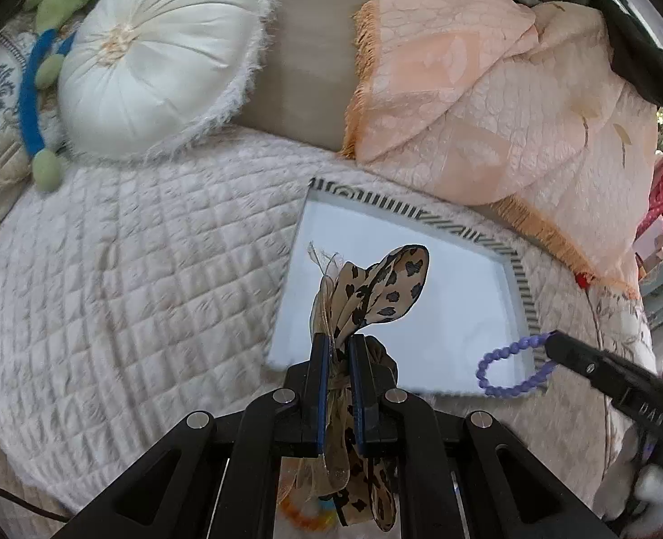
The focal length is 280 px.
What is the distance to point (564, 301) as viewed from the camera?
402 millimetres

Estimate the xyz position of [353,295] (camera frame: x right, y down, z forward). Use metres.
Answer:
(0.010, 0.012, 0.129)

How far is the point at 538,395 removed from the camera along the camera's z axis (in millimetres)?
271

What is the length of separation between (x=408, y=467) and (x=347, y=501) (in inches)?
2.15

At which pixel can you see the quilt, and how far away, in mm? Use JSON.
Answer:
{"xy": [137, 274], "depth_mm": 233}

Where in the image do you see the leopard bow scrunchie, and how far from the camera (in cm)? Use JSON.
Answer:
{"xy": [376, 288], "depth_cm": 12.3}

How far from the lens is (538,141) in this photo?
31.7cm

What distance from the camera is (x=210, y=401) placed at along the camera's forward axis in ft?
0.631

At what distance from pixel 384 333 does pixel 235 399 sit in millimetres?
154

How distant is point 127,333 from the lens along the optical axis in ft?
0.651

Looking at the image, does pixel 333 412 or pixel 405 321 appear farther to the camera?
pixel 405 321

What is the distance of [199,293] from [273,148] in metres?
0.278

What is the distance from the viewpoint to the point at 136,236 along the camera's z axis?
0.256m

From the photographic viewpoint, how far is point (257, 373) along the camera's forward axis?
0.218m

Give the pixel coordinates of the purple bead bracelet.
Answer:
(507, 366)

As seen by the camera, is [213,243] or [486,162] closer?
[213,243]

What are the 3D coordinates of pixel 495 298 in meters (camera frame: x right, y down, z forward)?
(0.231, 0.040, 0.342)

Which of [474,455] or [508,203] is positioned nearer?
[474,455]

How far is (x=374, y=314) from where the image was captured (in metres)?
0.123

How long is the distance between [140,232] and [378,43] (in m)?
0.409
